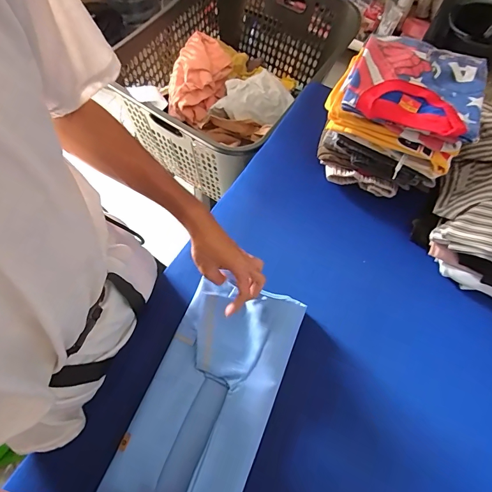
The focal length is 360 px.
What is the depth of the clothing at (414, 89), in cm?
54.1
